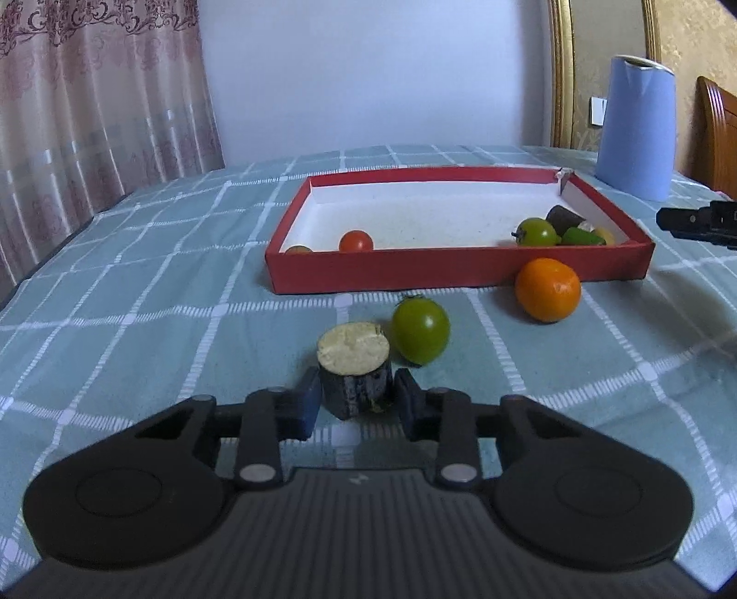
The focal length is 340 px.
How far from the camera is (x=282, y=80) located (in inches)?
40.00

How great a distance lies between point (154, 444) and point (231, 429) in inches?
1.17

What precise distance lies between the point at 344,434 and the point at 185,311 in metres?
0.159

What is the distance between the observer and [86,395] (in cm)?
16.5

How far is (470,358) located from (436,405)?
86 millimetres

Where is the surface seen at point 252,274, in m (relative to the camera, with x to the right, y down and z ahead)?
(-0.087, -0.013, 0.269)

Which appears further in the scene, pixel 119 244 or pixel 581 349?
pixel 119 244

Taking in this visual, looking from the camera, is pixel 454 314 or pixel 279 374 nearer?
pixel 279 374

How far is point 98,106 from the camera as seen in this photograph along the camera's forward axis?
636mm

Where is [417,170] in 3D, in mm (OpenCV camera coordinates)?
(65, -137, 370)

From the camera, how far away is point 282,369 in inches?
7.26

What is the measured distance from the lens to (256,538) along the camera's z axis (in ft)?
0.140

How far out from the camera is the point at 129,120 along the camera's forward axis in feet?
2.587

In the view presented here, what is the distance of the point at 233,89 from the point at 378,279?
1.208 m

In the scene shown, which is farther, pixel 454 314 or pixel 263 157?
pixel 263 157

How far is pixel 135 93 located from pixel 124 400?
1105 mm

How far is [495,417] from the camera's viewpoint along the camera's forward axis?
0.093 metres

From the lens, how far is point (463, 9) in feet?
2.509

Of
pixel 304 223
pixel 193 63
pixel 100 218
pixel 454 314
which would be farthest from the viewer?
pixel 193 63

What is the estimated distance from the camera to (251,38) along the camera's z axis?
3.056 feet

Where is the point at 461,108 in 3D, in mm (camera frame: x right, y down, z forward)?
(329, -592, 965)

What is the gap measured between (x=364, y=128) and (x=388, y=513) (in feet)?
3.865

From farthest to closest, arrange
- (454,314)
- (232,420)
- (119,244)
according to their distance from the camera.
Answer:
(119,244), (454,314), (232,420)
